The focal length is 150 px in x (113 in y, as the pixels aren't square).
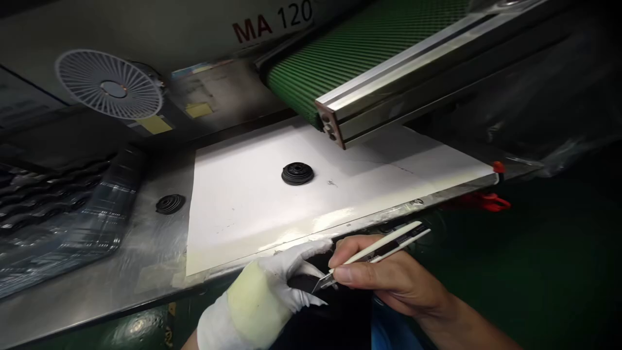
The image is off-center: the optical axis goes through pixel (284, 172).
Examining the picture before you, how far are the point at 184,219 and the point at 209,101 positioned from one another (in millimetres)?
459

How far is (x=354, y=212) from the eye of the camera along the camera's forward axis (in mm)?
259

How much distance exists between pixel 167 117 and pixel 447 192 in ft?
2.455

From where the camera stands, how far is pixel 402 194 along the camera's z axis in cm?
26.1

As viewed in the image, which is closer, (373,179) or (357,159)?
(373,179)

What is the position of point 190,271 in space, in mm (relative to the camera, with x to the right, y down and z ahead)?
(-156, 218, 253)

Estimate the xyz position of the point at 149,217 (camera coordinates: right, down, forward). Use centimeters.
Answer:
(-32.1, 13.9, 36.1)

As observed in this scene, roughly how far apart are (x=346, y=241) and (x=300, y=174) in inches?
6.85

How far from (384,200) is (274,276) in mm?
225

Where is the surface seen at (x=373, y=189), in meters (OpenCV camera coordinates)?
(0.162, 0.040, 0.278)

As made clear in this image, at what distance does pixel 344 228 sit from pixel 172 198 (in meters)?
0.383

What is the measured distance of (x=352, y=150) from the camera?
351 millimetres

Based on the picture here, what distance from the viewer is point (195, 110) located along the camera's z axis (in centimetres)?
48.9

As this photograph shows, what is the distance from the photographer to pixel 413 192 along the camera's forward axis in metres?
0.258

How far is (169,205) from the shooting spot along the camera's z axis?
35.1cm

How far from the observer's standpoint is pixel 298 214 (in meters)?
0.278

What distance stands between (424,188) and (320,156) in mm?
204

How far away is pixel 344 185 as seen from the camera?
0.298 meters

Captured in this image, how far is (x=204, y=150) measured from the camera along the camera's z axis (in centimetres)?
52.9
